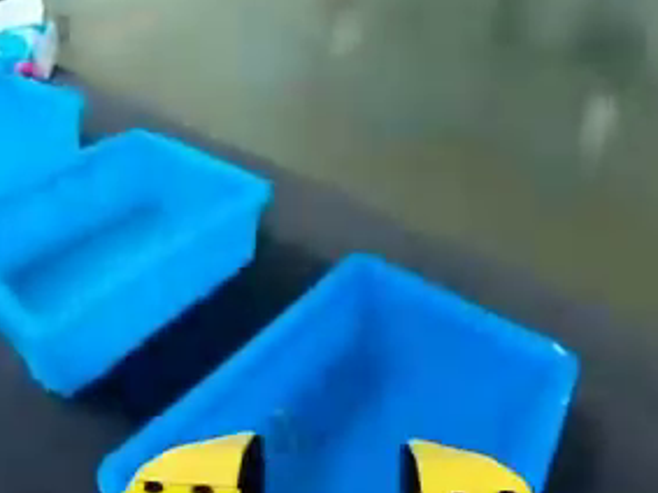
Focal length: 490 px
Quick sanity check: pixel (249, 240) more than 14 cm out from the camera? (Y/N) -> Y.
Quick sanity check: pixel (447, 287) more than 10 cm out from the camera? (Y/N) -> Y.
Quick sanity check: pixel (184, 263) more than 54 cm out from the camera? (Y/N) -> N.
